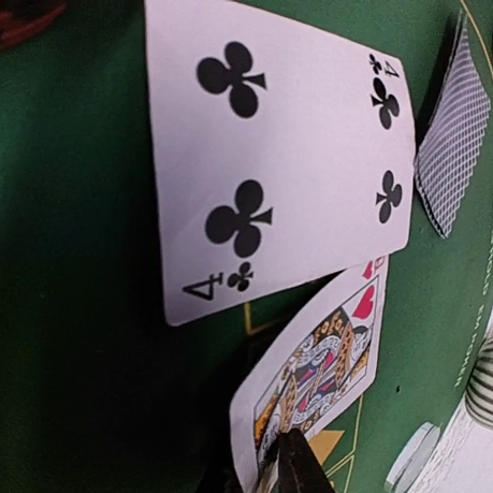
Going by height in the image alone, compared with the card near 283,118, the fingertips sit lower.
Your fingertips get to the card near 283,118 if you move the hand 0.4 cm to the right, 8.2 cm up and 1.9 cm forward.
